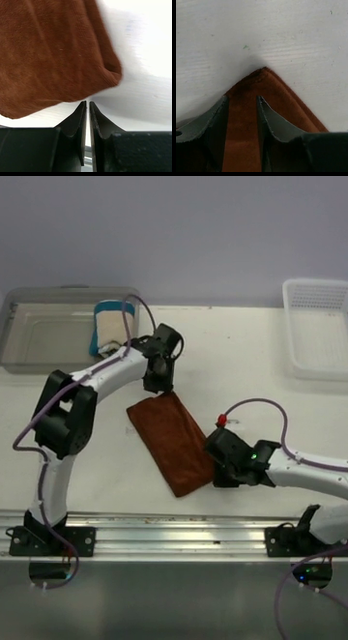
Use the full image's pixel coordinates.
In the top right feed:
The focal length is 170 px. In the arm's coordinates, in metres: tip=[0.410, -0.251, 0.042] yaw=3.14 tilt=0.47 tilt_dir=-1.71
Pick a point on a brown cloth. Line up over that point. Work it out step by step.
Brown cloth: at (240, 138)
Where the gripper would land: (241, 84)
Gap right in the picture ≈ -0.003 m
Gap up in the picture ≈ -0.068 m
Picture right, in the arm's axes = (cos(yaw), sin(yaw)) = (cos(3.14), sin(3.14)) = (-1.000, 0.002)
Picture up, in the arm's axes = (-sin(yaw), cos(yaw)) = (-0.002, -1.000)
Move = gap right · picture right + gap up · picture up = -0.003 · (-1.000, 0.002) + (-0.068) · (-0.002, -1.000) = (0.003, 0.068) m
New position = tip + move = (0.410, -0.251) + (0.003, 0.068) = (0.413, -0.183) m
Length of the move = √(0.003² + 0.068²) = 0.068 m
Lined up before moving (within 0.02 m)? 0.068 ≥ 0.02, so no
